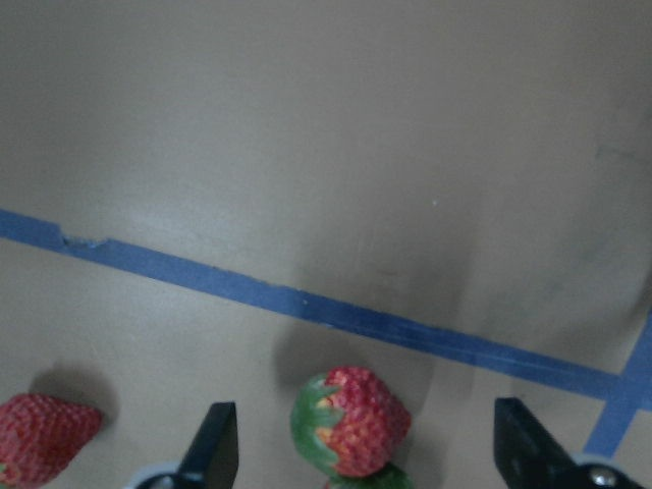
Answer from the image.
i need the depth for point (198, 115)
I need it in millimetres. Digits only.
138
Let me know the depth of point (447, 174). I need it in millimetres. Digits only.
135
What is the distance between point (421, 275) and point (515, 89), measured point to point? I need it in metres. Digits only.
0.058
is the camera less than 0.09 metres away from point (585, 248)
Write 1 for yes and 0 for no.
0
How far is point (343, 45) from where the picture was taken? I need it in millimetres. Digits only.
128
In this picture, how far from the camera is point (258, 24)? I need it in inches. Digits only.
5.1
